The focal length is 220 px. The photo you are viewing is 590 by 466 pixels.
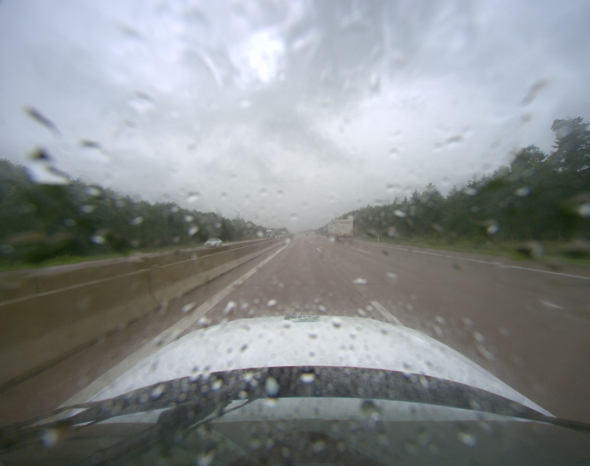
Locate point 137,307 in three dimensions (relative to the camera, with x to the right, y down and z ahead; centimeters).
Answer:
(-303, 140, 413)

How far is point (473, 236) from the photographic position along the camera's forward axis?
2443 cm

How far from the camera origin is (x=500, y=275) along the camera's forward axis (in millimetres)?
7422

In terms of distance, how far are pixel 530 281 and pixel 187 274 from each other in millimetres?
9870

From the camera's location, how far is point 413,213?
4769 centimetres

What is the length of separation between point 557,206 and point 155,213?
65241 mm

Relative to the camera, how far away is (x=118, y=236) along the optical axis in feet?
159

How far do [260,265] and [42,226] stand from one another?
107 feet

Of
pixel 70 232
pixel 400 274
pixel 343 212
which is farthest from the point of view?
pixel 70 232

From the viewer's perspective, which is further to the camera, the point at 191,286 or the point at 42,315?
the point at 191,286

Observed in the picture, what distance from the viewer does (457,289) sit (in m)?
5.70

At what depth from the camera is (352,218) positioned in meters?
37.4

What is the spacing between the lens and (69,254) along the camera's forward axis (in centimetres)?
3945

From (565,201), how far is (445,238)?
1090cm

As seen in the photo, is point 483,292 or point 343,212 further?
point 343,212

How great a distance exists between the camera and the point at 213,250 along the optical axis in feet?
44.6

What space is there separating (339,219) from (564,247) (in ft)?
80.9

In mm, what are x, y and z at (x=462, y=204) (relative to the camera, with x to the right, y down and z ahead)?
(30330, -4919, 40947)

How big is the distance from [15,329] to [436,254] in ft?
57.5

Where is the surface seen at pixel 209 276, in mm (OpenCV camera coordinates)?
(-2942, 1428, 7207)

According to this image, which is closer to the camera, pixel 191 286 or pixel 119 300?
pixel 119 300

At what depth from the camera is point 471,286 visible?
19.4 feet

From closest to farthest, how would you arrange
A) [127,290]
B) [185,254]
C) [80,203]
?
[127,290]
[185,254]
[80,203]
